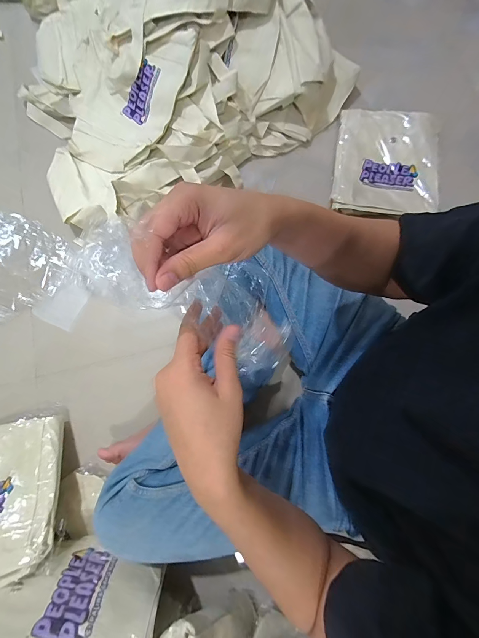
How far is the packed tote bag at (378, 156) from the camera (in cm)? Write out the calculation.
Edge pixels: (334, 162), (438, 162)
Actual span ≈ 24.8 cm
Span in the image = 438 - 334 = 104 px
Focal length ≈ 300 px
Distance from the camera = focal length · actual span / span in the image = 300 · 24.8 / 104 = 71.5 cm
